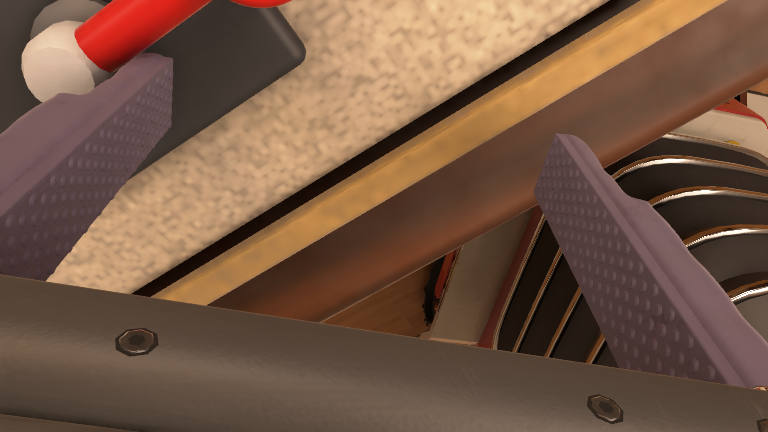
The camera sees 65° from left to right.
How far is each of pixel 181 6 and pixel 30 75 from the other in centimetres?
5.0

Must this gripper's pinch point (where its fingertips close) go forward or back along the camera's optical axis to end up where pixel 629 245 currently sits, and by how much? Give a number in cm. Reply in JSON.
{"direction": "back", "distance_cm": 6.0}

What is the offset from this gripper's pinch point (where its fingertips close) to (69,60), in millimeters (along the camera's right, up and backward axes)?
(-86, 16, 28)

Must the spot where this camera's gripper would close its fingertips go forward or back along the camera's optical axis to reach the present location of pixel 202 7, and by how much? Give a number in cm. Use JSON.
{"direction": "back", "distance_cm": 2.3}

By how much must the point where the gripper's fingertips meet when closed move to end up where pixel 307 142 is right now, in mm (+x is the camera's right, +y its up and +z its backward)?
(-24, 0, -34)

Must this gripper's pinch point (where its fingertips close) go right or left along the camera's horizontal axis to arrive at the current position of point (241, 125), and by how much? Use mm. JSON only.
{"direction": "left", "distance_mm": 49}

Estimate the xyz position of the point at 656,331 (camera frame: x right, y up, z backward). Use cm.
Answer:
(5.8, -2.5, -12.8)

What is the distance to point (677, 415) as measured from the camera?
79mm

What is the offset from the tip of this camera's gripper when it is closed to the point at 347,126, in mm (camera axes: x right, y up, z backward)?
(-8, 6, -31)

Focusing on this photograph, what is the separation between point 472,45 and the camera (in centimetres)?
22.4

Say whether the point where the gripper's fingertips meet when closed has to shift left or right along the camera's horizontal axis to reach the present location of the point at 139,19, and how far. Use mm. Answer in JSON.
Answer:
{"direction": "left", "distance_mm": 65}

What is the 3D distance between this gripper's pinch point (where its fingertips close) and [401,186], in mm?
40

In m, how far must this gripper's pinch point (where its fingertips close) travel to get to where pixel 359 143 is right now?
0.036

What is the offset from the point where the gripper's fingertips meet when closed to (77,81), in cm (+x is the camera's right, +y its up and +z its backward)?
(-8.6, 1.1, 2.5)

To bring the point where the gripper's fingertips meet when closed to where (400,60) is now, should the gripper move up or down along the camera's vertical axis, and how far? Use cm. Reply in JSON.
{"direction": "up", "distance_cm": 2.8}

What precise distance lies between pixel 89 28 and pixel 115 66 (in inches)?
0.50

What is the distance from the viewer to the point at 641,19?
211mm

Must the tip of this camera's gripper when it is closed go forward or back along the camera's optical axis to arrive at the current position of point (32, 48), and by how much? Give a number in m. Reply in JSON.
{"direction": "back", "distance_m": 0.028}

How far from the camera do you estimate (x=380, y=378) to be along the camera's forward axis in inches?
2.89
